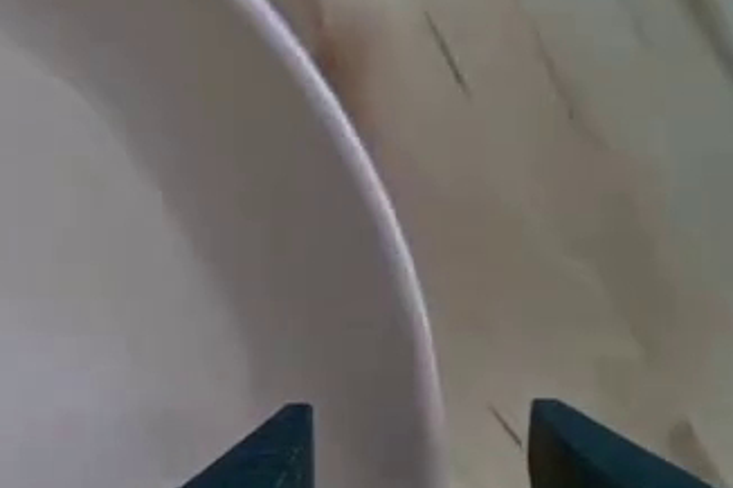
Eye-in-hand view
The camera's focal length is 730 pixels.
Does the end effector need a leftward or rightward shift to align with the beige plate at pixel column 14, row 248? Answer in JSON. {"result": "left"}
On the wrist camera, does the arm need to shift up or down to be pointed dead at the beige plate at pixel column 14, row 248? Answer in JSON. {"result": "up"}
